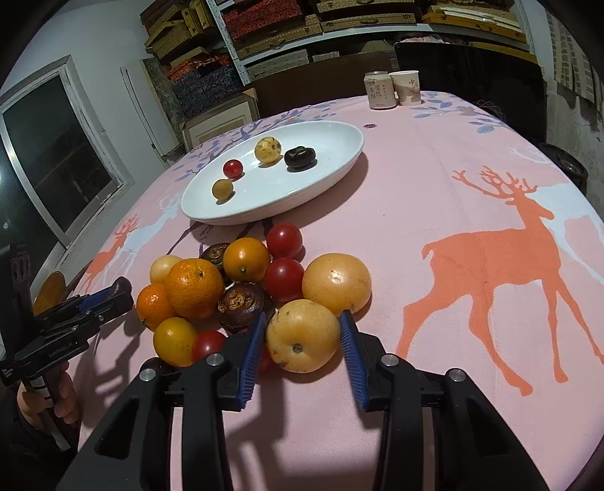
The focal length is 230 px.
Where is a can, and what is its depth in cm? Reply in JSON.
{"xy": [379, 91], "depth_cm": 39.1}
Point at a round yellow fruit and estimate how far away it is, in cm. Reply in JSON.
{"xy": [302, 336], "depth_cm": 11.0}
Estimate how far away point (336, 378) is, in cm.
11.7
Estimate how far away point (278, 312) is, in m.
0.121
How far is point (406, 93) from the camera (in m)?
0.385
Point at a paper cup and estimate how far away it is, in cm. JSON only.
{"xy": [407, 87], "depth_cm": 37.3}
